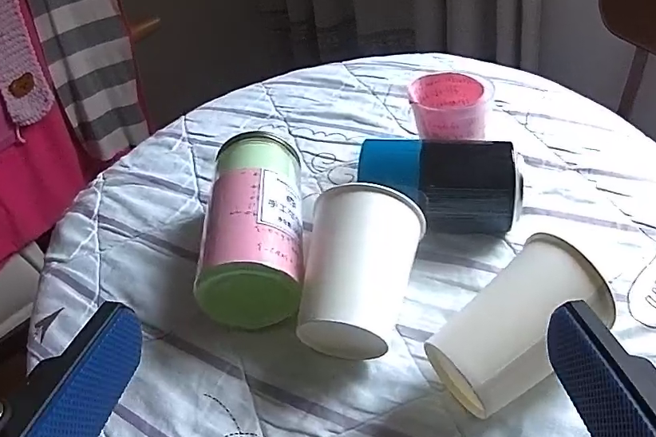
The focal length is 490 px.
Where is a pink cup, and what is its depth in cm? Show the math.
Location: (452, 104)
Edges: (411, 106), (490, 106)
Apparent span = 490 - 411 = 79 px
Real span ~ 6.0 cm
Distance from the camera = focal length * real span / apparent span = 490 * 6.0 / 79 = 37.2 cm
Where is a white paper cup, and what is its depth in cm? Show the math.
Location: (367, 227)
Edges: (327, 354), (379, 186)
Apparent span = sqrt((379 - 327)**2 + (354 - 186)**2) = 176 px
Real span ~ 10.2 cm
Distance from the camera = focal length * real span / apparent span = 490 * 10.2 / 176 = 28.4 cm
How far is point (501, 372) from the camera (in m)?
0.205
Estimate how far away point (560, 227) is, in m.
0.326
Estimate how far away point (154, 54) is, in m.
1.325
